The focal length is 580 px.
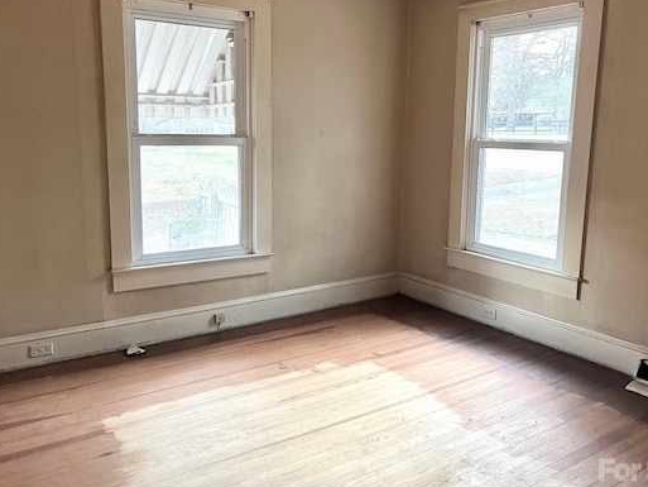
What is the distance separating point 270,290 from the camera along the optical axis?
4.48 m

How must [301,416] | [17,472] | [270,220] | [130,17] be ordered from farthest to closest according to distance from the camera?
[270,220] > [130,17] > [301,416] > [17,472]

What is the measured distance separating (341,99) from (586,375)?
8.62 ft

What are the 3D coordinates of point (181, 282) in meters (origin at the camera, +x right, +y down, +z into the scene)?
(-0.99, 0.27, 4.04)

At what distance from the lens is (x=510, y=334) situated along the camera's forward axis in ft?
13.9

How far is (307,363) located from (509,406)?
48.4 inches

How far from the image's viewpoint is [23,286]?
11.5 ft

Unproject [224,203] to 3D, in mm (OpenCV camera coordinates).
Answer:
(-720, -292, 4202)

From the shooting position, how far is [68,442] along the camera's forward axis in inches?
109

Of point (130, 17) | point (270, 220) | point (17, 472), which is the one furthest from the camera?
point (270, 220)

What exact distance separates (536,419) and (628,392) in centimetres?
71

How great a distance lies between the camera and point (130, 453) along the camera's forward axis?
2.67 metres

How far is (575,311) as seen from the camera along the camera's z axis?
12.5 feet

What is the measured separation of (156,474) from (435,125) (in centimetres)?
333

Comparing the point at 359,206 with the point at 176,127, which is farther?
the point at 359,206

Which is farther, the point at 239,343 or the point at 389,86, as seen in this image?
the point at 389,86

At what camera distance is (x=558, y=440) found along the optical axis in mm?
2810

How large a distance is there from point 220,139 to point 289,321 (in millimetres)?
1461

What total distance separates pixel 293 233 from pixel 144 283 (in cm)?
120

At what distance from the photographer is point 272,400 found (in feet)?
10.5

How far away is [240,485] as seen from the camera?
96.4 inches

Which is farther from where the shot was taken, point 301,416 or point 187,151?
point 187,151

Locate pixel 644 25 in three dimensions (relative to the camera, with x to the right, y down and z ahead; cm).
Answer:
(181, -123, 326)
